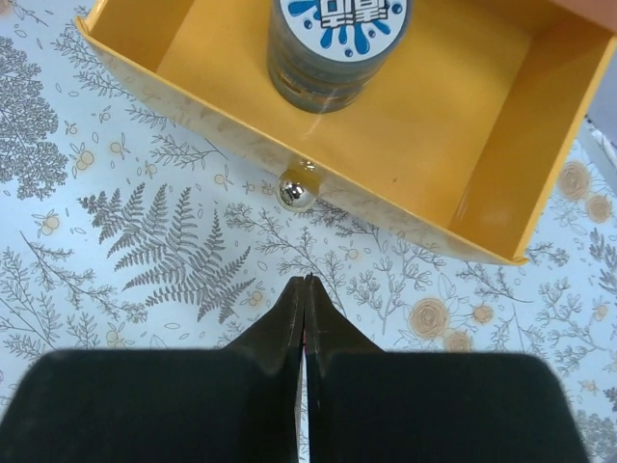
The tape roll at 337,43 appears at a camera distance of 0.168 m.
The depth of the surface at 536,300 is 0.374 m.
The distance from the surface at 123,145 to the tape roll at 337,43 is 0.222 m.
The surface at 448,31 has a depth from the camera of 0.248 m.
